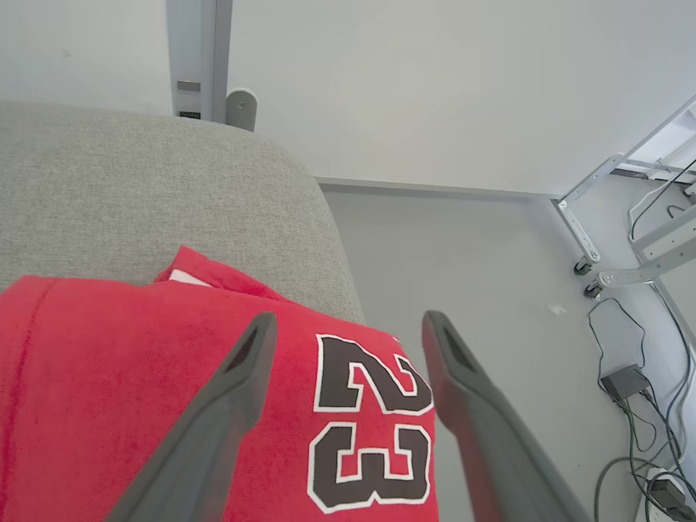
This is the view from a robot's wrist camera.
What is the direct line distance between the surface at x=681, y=298 and the surface at x=493, y=28?
A: 54 cm
B: 31 cm
A: 54 cm
Is it the case that the surface at x=681, y=298 lies farther from the camera than the surface at x=180, y=148?
A: Yes
B: No
A: Yes
Measure the straight-line distance from the surface at x=348, y=181 to the surface at x=478, y=110.
A: 15 cm
B: 29 cm
B: 29 cm
Could you work out the distance between the surface at x=207, y=40 and the surface at x=180, y=148?
A: 12 cm
B: 22 cm
B: 22 cm
How far does the surface at x=478, y=110 lie from the point of view of this shot?
A: 69 cm
B: 252 cm
C: 484 cm
D: 131 cm
A: 69 cm
